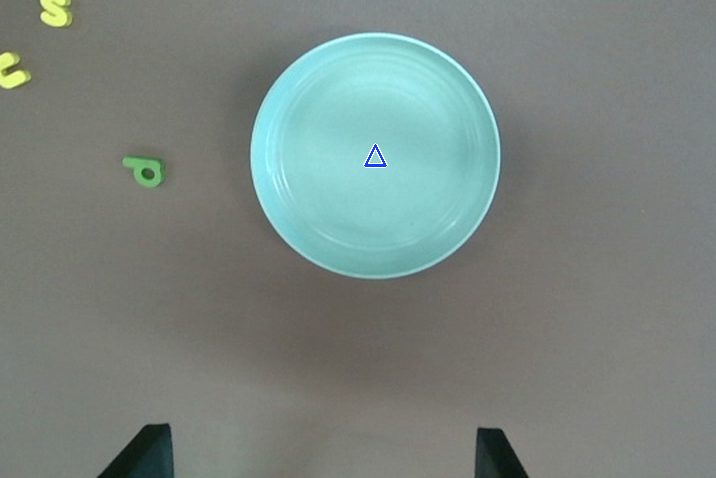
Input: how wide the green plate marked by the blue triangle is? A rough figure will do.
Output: 20 centimeters
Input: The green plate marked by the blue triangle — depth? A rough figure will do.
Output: 43 centimeters
